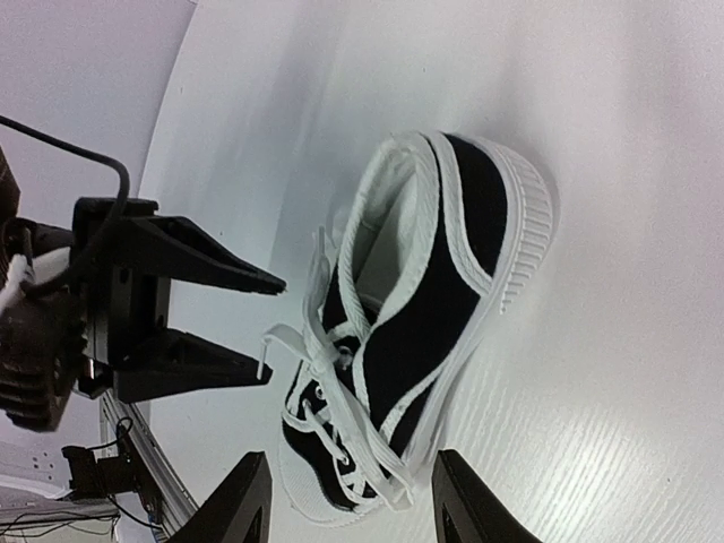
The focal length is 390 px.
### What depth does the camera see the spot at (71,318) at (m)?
Roughly 0.150 m.

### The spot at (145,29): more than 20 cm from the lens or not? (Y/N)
Y.

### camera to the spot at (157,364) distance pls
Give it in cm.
Roughly 17.6 cm.

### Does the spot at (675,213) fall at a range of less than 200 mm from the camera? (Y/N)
Y.

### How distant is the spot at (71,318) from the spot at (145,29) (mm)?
Roughly 626 mm.

